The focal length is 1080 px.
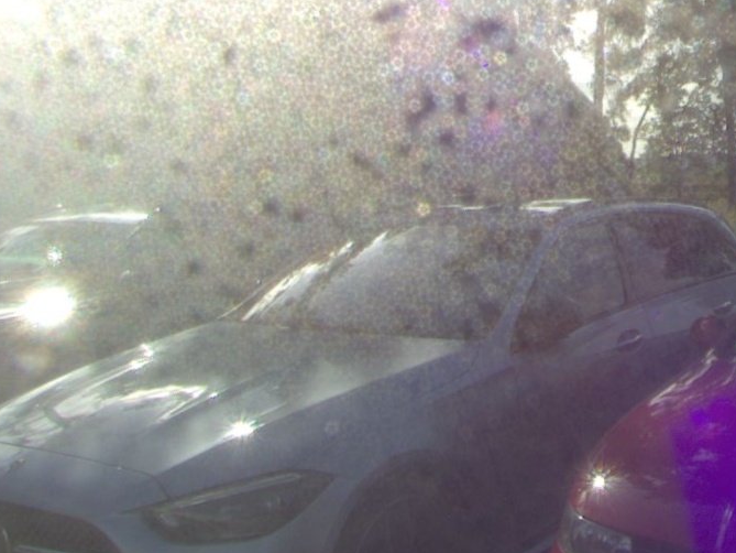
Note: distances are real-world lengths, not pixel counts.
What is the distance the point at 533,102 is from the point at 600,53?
37.4m

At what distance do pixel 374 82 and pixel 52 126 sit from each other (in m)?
26.1

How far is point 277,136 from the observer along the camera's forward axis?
29.4 m

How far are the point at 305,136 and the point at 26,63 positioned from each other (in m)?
8.75

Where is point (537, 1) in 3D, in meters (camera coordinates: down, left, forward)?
(-3.53, -2.25, 14.14)

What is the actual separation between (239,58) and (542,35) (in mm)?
12778

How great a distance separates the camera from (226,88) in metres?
28.4

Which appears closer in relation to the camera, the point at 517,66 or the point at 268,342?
the point at 268,342

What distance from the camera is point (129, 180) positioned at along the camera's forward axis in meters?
67.2

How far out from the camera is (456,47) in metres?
13.8

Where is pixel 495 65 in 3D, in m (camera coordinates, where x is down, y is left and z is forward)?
(-2.57, -1.61, 13.49)

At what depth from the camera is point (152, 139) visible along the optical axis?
68.3 metres

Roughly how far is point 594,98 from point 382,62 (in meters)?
41.7

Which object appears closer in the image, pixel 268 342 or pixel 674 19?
pixel 268 342

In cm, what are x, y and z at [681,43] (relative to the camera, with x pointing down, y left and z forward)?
(-1210, -1685, 5596)

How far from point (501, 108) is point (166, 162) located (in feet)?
190

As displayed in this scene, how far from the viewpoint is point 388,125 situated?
37.2 ft

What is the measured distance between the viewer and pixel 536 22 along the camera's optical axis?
14.3m

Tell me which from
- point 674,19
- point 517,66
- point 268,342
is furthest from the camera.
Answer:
point 674,19

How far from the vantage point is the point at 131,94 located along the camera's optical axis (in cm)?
3687

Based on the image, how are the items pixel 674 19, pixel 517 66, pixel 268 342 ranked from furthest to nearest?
1. pixel 674 19
2. pixel 517 66
3. pixel 268 342

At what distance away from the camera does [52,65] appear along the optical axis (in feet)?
120
